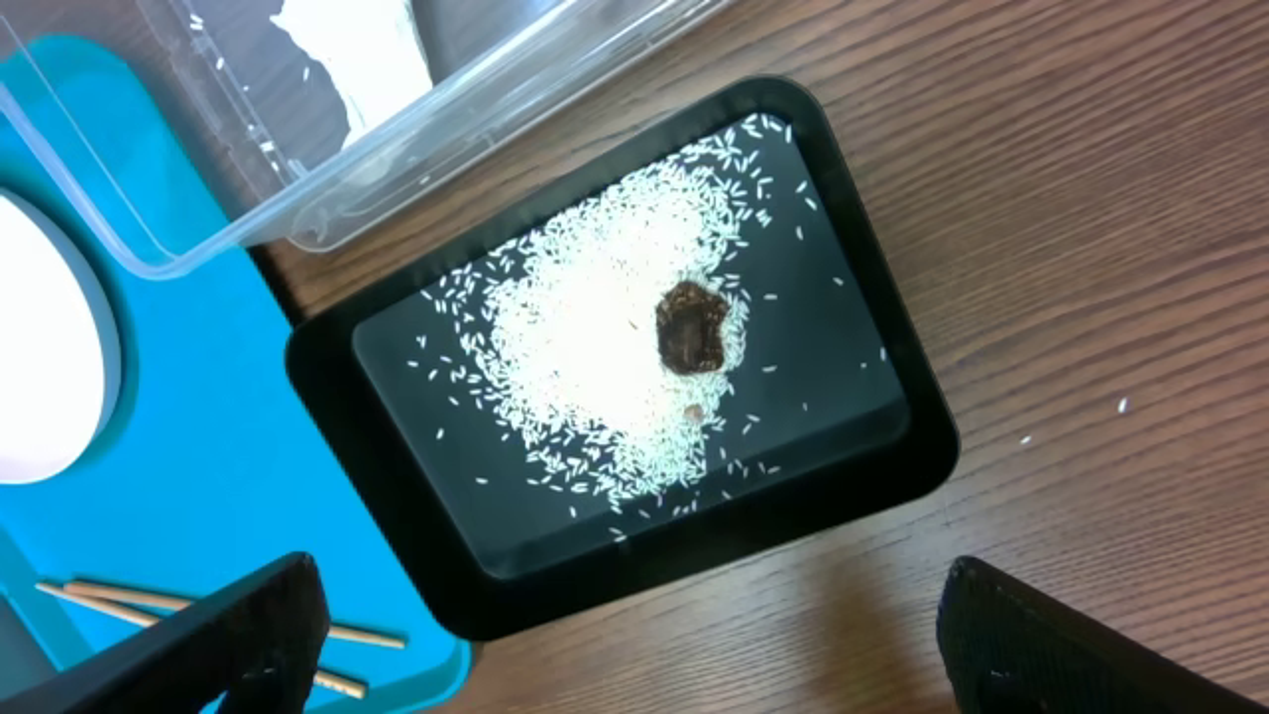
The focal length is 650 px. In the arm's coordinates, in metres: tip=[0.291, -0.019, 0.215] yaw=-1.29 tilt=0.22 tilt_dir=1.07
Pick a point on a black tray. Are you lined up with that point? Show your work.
Black tray: pixel (871, 467)
Spot straight below the gripper: (703, 301)
Gap right in the picture ≈ 0.084 m
Gap up in the picture ≈ -0.078 m
Picture right, in the arm's axes = (cos(yaw), sin(yaw)) = (cos(-1.29), sin(-1.29)) = (0.277, -0.961)
Picture up, in the arm's axes = (-sin(yaw), cos(yaw)) = (0.961, 0.277)
Move = gap right * picture right + gap up * picture up = 0.084 * (0.277, -0.961) + (-0.078) * (0.961, 0.277) = (-0.052, -0.102) m
Goal = tip + move = (0.291, -0.019) + (-0.052, -0.102) = (0.239, -0.121) m
Distance to move = sqrt((-0.052)^2 + (-0.102)^2) = 0.114 m
Lined up (within 0.02 m)? 0.114 >= 0.02, so no
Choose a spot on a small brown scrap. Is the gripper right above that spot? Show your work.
Small brown scrap: pixel (691, 326)
Spot straight below the gripper: (703, 301)
Gap right in the picture ≈ -0.006 m
Gap up in the picture ≈ -0.012 m
Picture right, in the arm's axes = (cos(yaw), sin(yaw)) = (cos(-1.29), sin(-1.29)) = (0.277, -0.961)
Picture up, in the arm's axes = (-sin(yaw), cos(yaw)) = (0.961, 0.277)
Move = gap right * picture right + gap up * picture up = -0.006 * (0.277, -0.961) + (-0.012) * (0.961, 0.277) = (-0.013, 0.002) m
Goal = tip + move = (0.291, -0.019) + (-0.013, 0.002) = (0.278, -0.017) m
Distance to move = sqrt((-0.013)^2 + 0.002^2) = 0.013 m
Lined up (within 0.02 m)? 0.013 < 0.02, so yes
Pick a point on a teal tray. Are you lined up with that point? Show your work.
Teal tray: pixel (179, 494)
Spot straight below the gripper: (703, 301)
Gap right in the picture ≈ -0.320 m
Gap up in the picture ≈ -0.135 m
Picture right, in the arm's axes = (cos(yaw), sin(yaw)) = (cos(-1.29), sin(-1.29)) = (0.277, -0.961)
Picture up, in the arm's axes = (-sin(yaw), cos(yaw)) = (0.961, 0.277)
Move = gap right * picture right + gap up * picture up = -0.320 * (0.277, -0.961) + (-0.135) * (0.961, 0.277) = (-0.218, 0.270) m
Goal = tip + move = (0.291, -0.019) + (-0.218, 0.270) = (0.073, 0.251) m
Distance to move = sqrt((-0.218)^2 + 0.270^2) = 0.347 m
Lined up (within 0.02 m)? 0.347 >= 0.02, so no
